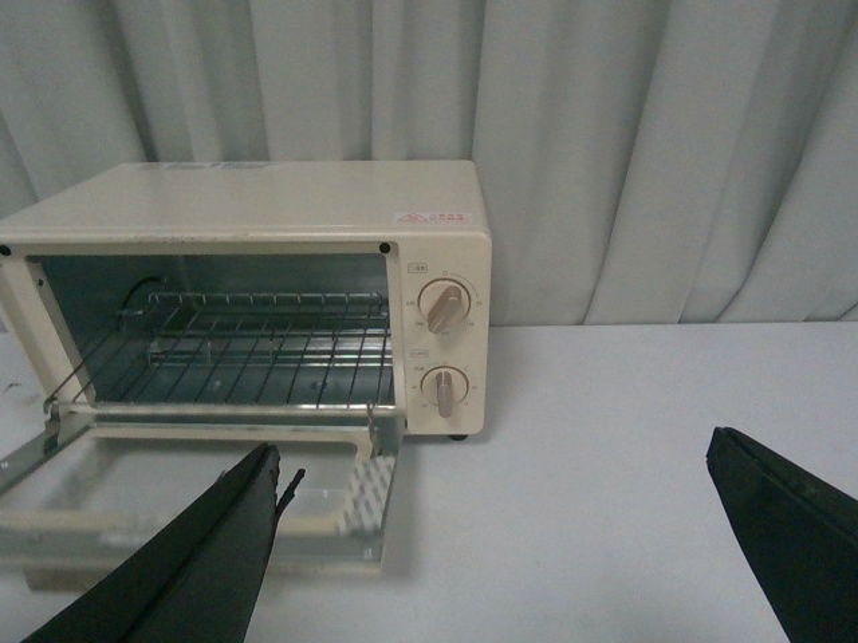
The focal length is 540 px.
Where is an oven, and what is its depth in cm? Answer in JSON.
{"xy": [204, 311], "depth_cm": 56.9}
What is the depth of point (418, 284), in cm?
37.0
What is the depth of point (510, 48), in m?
0.464
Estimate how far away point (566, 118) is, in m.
0.507
